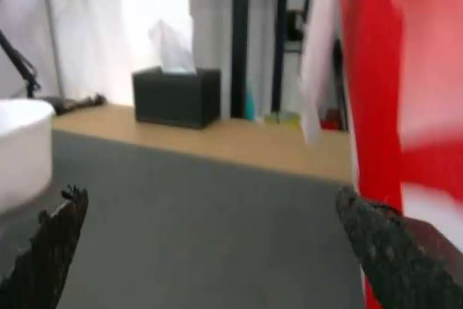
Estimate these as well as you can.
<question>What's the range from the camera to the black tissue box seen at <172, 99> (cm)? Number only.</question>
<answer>76.0</answer>
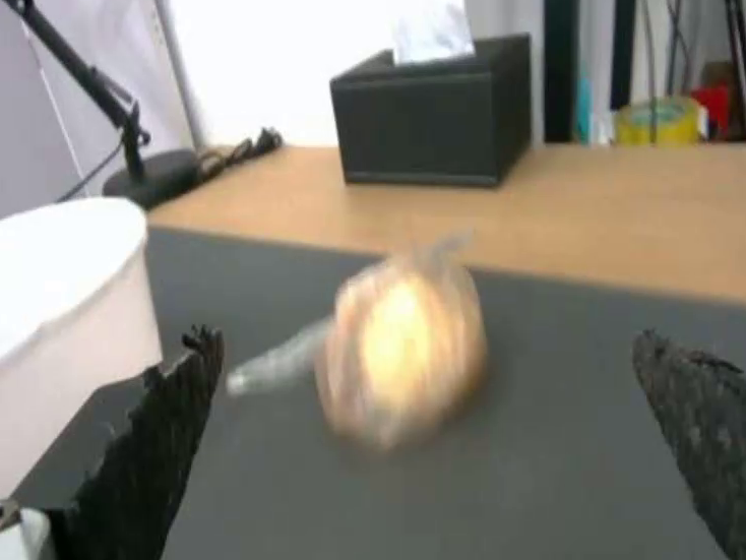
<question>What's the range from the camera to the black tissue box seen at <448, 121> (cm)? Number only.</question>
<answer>52.8</answer>
